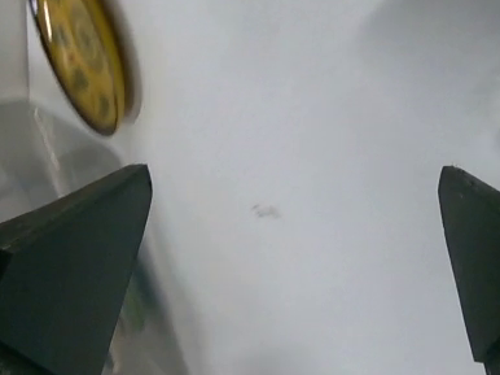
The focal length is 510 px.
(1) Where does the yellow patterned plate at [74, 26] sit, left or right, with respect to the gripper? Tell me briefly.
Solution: Left, that's it.
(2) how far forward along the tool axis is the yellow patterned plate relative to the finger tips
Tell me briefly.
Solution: Approx. 23.0 cm.
